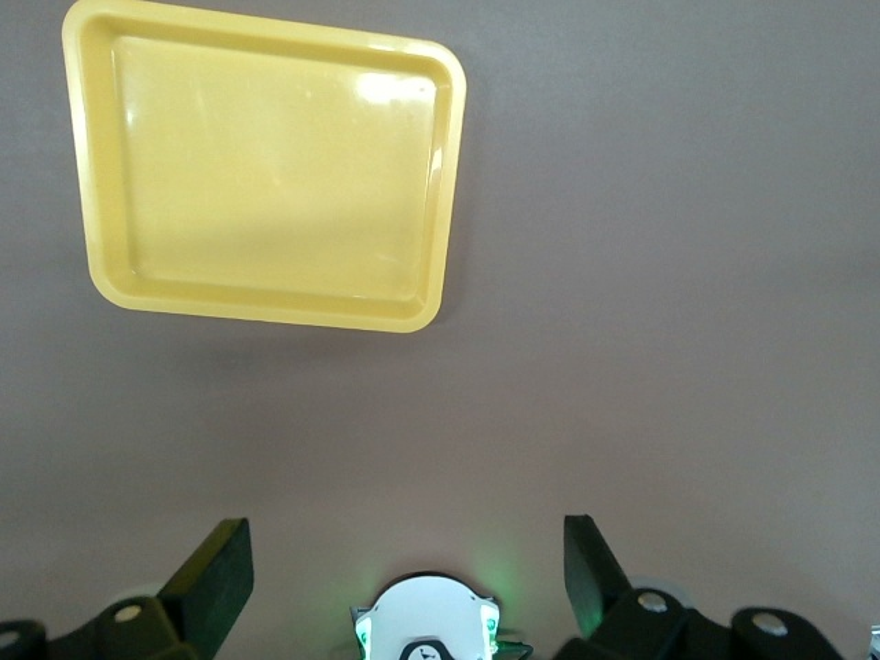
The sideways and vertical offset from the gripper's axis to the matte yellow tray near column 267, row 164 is 6.0 in left and 7.0 in up.
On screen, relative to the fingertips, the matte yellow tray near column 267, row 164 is higher.
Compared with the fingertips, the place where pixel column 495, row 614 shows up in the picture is lower.
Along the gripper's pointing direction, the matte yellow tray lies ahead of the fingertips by 14.2 in.
